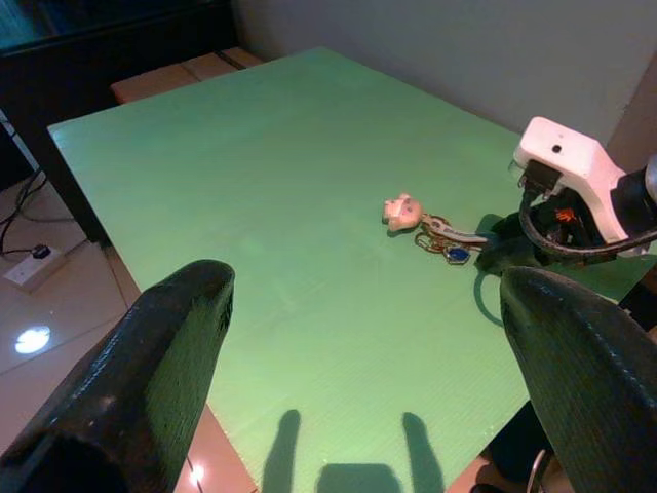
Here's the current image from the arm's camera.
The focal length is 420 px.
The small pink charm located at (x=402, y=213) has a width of 3.5 cm.
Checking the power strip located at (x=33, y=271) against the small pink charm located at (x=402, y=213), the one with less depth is the small pink charm.
